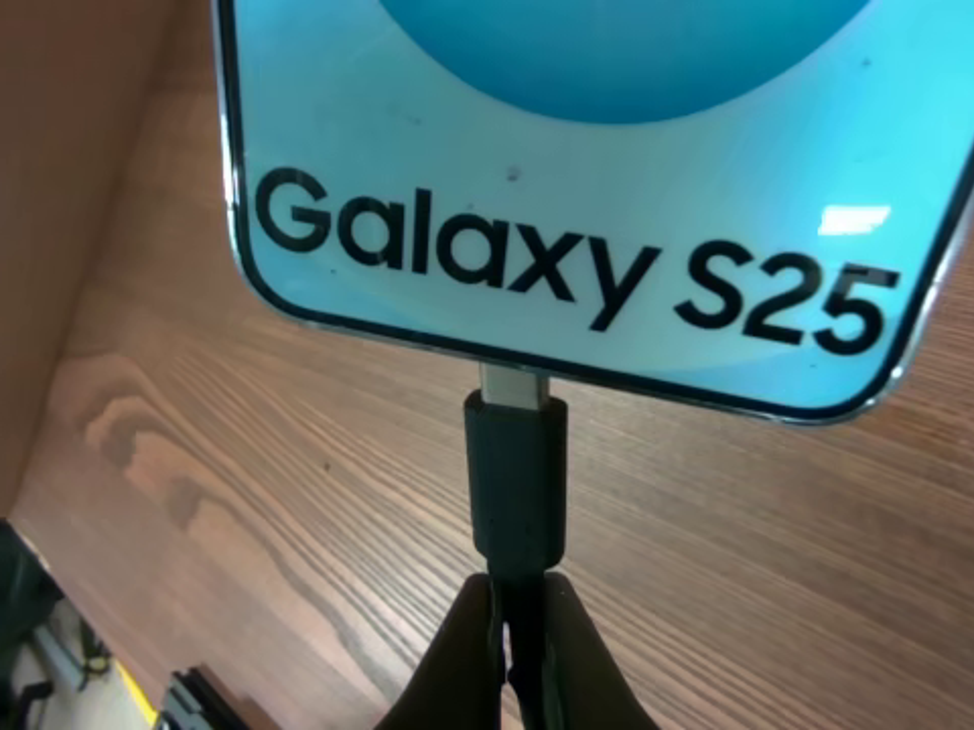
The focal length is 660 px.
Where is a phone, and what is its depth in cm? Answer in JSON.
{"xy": [632, 195], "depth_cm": 5.8}
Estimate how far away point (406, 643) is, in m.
0.411
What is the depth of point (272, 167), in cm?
6.4
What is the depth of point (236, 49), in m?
0.061
